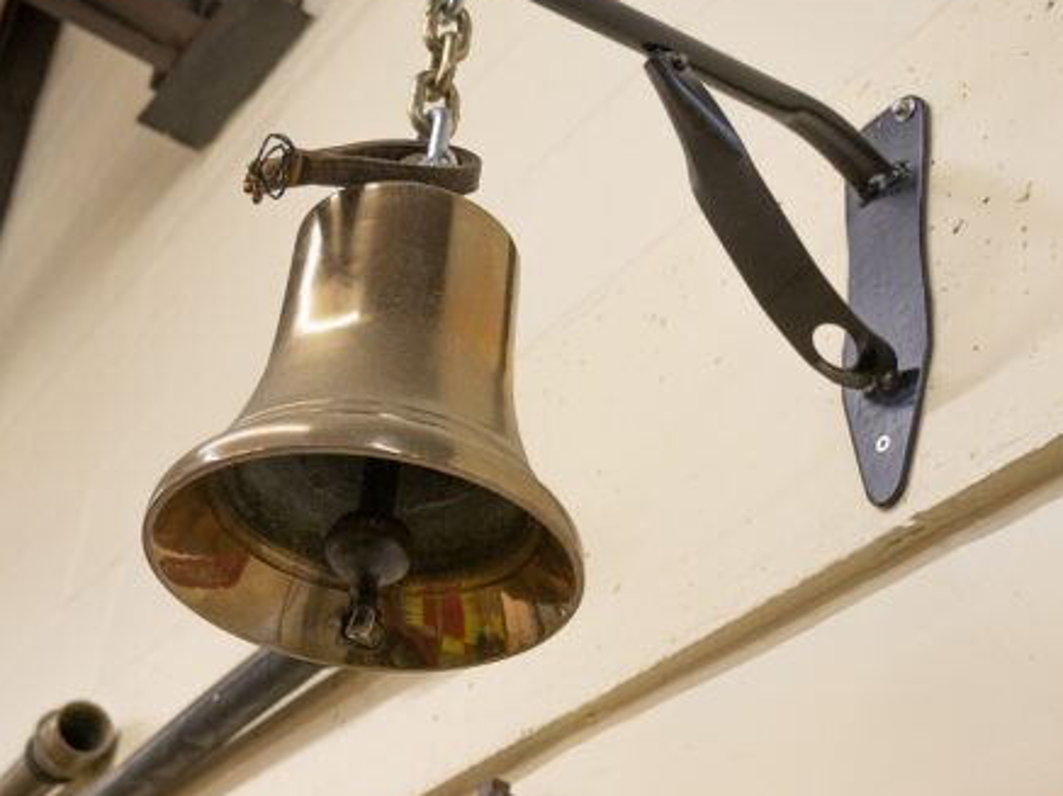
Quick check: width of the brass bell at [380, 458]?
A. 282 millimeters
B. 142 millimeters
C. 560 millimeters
A.
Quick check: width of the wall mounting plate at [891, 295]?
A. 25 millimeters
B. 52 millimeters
B.
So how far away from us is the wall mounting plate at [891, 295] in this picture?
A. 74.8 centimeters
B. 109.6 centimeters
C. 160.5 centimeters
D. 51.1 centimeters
C.
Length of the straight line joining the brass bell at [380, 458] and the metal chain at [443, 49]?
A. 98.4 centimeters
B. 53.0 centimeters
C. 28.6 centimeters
C.
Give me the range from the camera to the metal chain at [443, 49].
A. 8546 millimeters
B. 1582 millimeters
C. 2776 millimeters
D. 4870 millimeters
B.
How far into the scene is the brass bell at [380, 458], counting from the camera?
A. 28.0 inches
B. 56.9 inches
B.
